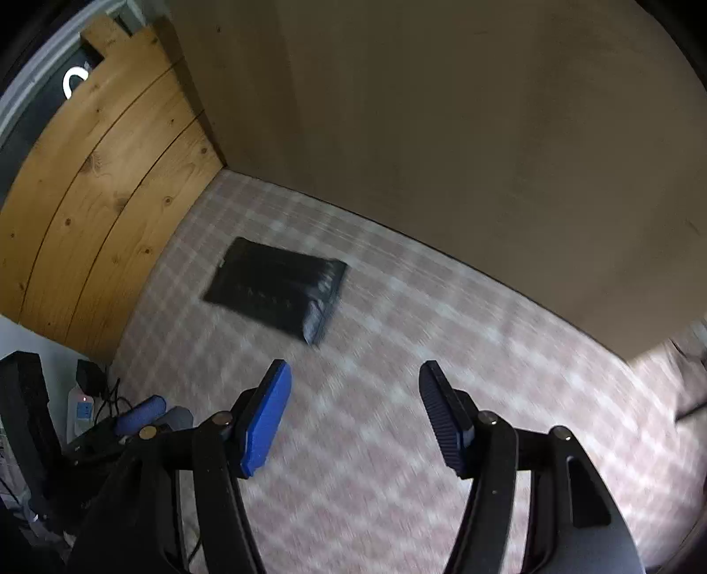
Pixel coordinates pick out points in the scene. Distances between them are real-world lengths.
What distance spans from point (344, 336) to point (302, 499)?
0.504 feet

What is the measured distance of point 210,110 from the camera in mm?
217

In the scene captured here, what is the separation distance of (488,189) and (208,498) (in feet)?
0.62

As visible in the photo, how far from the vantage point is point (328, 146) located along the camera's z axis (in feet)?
0.63

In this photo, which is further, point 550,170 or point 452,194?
point 452,194

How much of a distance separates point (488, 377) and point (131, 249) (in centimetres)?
42.1

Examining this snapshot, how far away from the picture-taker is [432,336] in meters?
0.21

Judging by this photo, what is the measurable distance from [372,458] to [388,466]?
0.01 meters

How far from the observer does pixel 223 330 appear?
24.9 centimetres

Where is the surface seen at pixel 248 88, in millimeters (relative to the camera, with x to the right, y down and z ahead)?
(-90, -171, 168)

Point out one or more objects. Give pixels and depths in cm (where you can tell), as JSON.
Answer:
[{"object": "white power strip", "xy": [81, 410]}, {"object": "checked cloth", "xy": [397, 418], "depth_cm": 19.5}]

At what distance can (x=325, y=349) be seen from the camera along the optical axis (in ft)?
0.73

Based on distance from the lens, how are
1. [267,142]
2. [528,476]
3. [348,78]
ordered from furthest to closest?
1. [267,142]
2. [528,476]
3. [348,78]

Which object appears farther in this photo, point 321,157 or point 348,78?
point 321,157

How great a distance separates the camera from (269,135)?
0.21 metres

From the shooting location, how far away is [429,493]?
16.8 centimetres

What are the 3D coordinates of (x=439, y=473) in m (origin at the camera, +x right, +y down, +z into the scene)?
(0.067, 0.144, 0.173)

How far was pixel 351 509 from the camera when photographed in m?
0.17
